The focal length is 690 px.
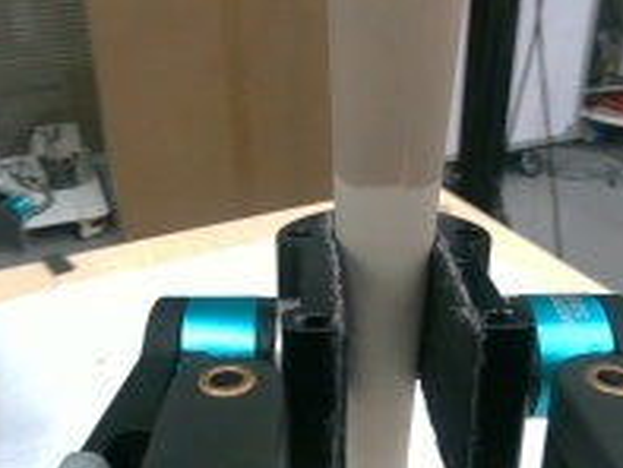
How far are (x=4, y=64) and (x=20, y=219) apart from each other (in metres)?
2.34

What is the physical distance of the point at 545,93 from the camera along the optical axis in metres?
2.34

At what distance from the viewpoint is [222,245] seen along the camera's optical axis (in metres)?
0.71

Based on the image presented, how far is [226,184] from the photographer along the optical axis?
2108 mm

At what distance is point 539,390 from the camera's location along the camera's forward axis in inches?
3.11

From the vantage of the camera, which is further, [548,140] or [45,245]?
[548,140]

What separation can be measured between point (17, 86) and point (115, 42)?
78.5cm

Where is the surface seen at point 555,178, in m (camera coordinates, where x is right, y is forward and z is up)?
(0.866, 2.457, 0.196)

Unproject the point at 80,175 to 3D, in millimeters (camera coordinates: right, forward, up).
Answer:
(-784, 2328, 198)

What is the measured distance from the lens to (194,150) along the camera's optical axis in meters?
2.04

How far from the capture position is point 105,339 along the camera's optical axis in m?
0.54

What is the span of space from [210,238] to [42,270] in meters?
0.17

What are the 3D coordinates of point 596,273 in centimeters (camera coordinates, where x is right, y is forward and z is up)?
(78.3, 189.4, -11.0)

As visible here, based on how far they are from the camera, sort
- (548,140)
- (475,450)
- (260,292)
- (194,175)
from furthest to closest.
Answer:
(548,140)
(194,175)
(260,292)
(475,450)

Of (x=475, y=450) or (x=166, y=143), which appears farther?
(x=166, y=143)

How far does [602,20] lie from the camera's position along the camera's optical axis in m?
2.89

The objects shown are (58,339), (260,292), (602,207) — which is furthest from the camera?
(602,207)

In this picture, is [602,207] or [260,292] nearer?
[260,292]

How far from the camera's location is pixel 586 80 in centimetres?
264.0

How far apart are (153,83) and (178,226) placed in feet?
1.44

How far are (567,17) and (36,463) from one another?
2.43 meters

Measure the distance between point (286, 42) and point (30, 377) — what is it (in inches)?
64.68

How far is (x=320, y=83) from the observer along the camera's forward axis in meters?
2.08
